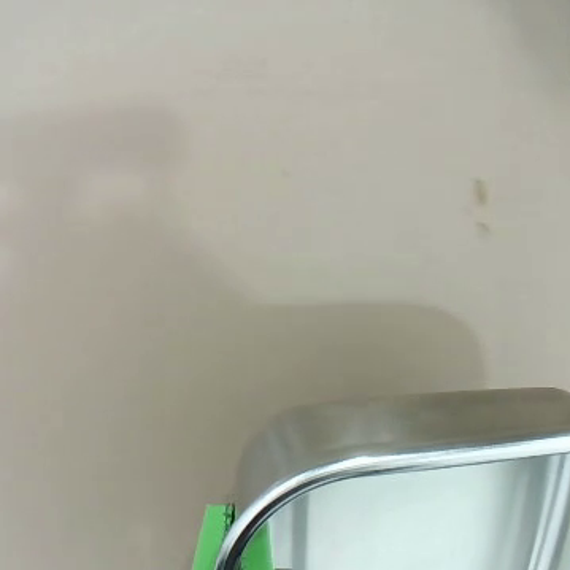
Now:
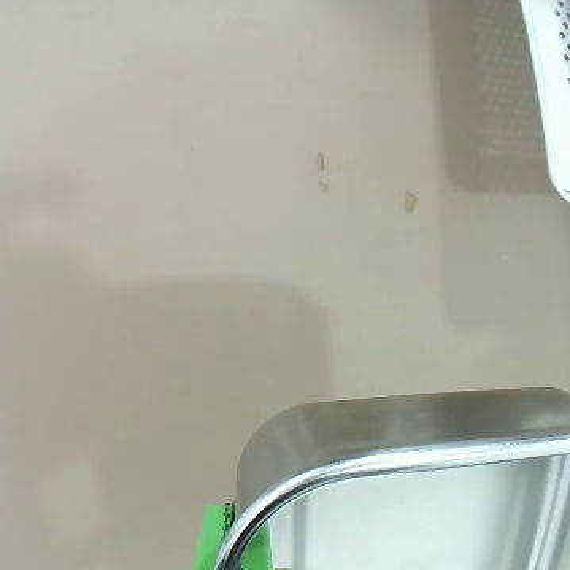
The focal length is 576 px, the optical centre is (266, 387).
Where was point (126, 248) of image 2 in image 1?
[194, 348]
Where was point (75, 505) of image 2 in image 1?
out of view
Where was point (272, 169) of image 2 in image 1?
[407, 207]
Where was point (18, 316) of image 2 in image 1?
[49, 453]
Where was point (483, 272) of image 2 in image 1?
out of view
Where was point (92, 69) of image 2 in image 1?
[107, 69]
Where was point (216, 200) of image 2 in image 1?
[326, 264]
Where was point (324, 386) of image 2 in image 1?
hidden
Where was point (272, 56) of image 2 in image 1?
[391, 26]
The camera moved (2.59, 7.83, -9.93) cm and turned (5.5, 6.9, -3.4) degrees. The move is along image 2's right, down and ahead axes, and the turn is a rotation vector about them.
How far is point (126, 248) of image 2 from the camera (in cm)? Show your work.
Match in image 1: (194, 348)
Lens distortion: too large to triangulate
Depth by eye ≈ 29.9 cm
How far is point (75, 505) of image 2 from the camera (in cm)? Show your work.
Match in image 1: out of view, so can't triangulate
Depth by eye ≈ 32.7 cm
